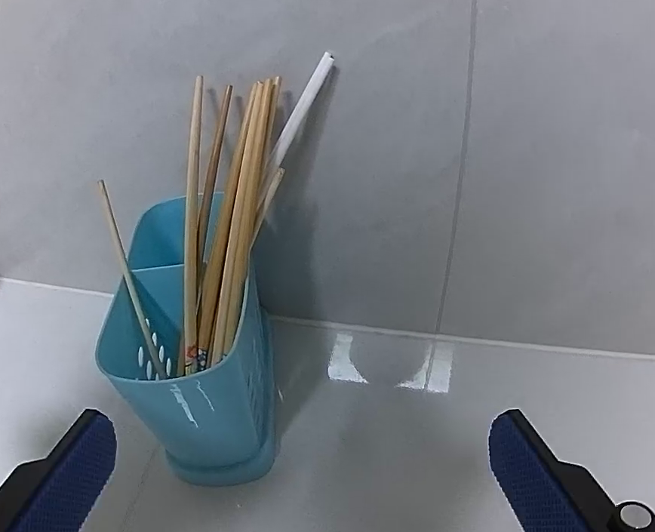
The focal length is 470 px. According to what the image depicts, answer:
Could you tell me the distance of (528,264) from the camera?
30.4 cm

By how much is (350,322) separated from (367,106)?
186 millimetres

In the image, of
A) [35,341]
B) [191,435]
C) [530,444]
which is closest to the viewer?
[530,444]

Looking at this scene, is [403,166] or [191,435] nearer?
[191,435]

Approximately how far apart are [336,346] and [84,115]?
0.27 meters

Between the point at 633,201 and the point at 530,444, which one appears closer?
the point at 530,444

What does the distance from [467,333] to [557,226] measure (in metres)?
0.12

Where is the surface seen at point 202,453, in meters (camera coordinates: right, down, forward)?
(-0.075, 0.113, 0.259)

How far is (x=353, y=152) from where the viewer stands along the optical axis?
27.8 centimetres

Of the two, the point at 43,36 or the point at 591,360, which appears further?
the point at 591,360

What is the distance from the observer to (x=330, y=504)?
275 mm

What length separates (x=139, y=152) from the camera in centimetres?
30.8

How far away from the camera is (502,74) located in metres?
0.23

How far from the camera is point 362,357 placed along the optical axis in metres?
0.36

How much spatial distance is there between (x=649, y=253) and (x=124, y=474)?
16.09 inches

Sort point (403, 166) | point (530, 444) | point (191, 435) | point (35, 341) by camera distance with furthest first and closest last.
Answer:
point (35, 341) → point (403, 166) → point (191, 435) → point (530, 444)

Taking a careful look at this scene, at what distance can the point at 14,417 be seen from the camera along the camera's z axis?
32.8cm

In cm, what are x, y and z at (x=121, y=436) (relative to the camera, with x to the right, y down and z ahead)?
(-15.8, 13.0, 31.7)

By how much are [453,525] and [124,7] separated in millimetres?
385

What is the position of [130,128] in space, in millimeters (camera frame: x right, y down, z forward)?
(-136, -98, 296)

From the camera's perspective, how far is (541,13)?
0.20m

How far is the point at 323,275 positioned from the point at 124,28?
22.6 centimetres

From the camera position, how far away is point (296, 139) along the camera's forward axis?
0.28 metres
